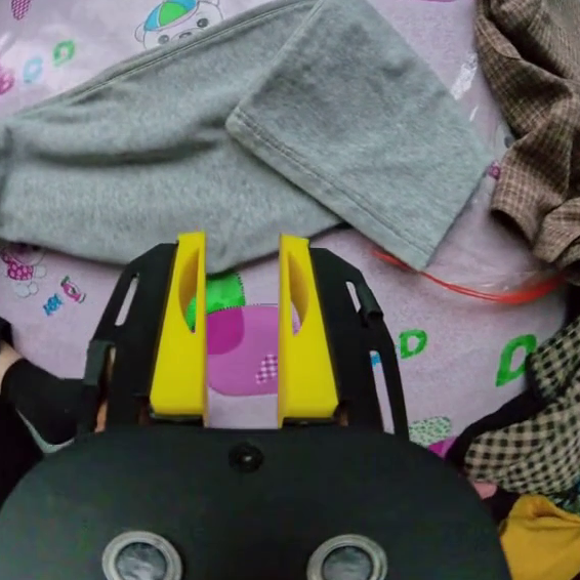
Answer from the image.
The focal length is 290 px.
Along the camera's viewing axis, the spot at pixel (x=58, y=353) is 37.7cm out.
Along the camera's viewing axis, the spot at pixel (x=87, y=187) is 28.1cm out.
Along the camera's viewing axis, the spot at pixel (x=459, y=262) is 36.6cm out.
